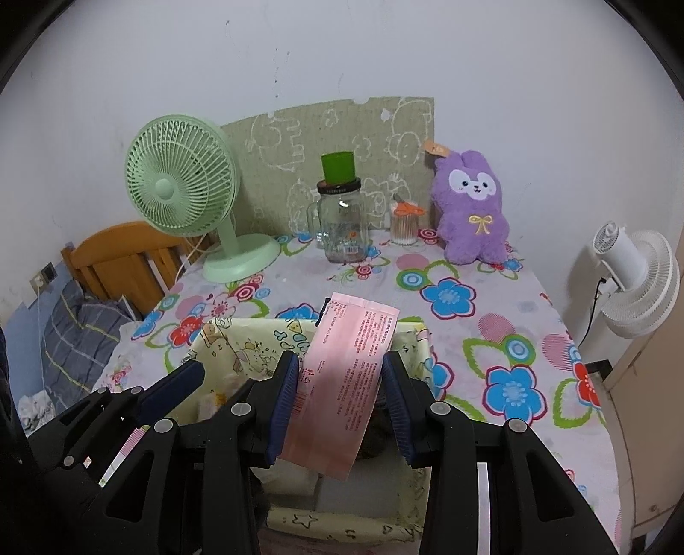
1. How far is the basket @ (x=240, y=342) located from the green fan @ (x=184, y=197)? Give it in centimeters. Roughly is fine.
approximately 25 cm
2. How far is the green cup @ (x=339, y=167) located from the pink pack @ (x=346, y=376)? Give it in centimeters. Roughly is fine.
approximately 34 cm
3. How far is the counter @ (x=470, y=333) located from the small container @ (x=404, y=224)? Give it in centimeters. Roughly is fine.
approximately 25 cm
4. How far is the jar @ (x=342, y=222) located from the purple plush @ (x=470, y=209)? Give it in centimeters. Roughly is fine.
approximately 21 cm
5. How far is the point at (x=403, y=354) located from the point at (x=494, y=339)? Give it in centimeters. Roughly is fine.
approximately 16 cm
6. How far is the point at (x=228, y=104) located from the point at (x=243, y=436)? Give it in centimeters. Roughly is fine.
approximately 59 cm
